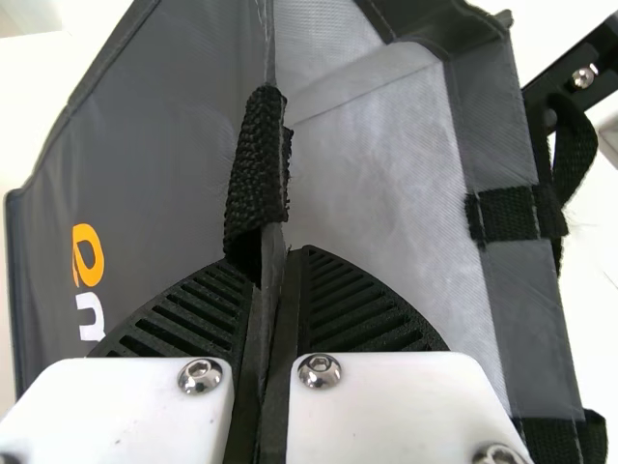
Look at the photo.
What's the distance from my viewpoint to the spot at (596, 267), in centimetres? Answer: It's roughly 44.4 centimetres from the lens.
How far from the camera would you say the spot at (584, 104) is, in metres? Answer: I'd estimate 0.252 metres.
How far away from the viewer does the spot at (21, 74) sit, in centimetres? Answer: It's about 57.0 centimetres away.
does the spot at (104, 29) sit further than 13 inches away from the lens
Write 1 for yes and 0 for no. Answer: 1
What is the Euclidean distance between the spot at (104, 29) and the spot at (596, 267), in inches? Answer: Around 29.6 inches, point to point.
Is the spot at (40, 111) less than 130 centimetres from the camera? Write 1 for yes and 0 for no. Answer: 1
